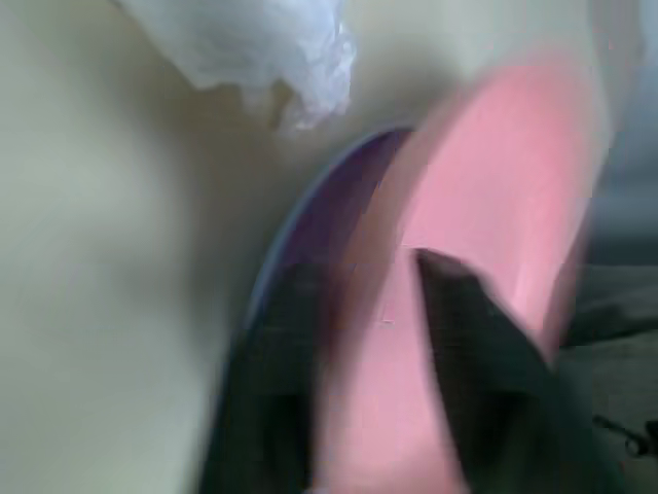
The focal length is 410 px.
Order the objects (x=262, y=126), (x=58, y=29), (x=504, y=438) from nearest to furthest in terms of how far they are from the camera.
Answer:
(x=504, y=438) < (x=58, y=29) < (x=262, y=126)

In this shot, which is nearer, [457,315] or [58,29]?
[457,315]

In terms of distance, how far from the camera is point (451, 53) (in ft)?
0.755

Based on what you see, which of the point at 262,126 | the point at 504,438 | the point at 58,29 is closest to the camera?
the point at 504,438

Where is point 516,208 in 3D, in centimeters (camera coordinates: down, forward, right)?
(-1.8, 18.9, 9.0)

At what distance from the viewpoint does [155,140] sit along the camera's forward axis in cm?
12.1

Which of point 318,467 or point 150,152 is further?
point 150,152

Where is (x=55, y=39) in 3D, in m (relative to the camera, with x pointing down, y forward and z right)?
(-0.054, 0.106, -0.071)

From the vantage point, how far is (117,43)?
0.114m

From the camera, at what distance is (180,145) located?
12.6 cm

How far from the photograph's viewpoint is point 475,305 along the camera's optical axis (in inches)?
2.87

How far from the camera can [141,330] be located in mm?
119

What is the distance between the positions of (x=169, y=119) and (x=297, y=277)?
7.6 cm

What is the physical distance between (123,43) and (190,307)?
0.262 feet

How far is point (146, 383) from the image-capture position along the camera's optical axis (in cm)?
12.0

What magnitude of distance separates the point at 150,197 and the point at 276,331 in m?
0.075

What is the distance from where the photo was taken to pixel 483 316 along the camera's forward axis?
0.231ft

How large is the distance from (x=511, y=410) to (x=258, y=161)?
0.362 ft

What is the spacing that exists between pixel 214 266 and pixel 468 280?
0.276 feet

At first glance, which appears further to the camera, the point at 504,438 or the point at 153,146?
the point at 153,146

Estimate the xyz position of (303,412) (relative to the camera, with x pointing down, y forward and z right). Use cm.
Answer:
(2.5, 6.0, -0.3)

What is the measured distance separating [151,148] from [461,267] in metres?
0.094

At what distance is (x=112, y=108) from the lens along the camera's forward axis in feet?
0.375
